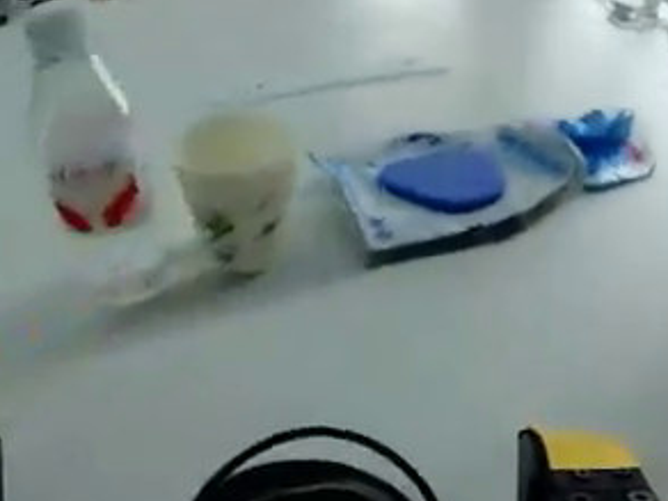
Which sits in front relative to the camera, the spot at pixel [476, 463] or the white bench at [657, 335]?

That's the spot at pixel [476, 463].

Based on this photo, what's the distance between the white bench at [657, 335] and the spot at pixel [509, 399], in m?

Straight line: 0.136 meters.

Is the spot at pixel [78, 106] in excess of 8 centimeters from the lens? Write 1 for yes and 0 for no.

1

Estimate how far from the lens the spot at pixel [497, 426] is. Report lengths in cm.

It's 23.4 centimeters away.

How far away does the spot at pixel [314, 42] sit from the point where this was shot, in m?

It's about 0.611 meters away.

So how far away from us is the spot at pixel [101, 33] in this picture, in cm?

65.1 centimeters or so.

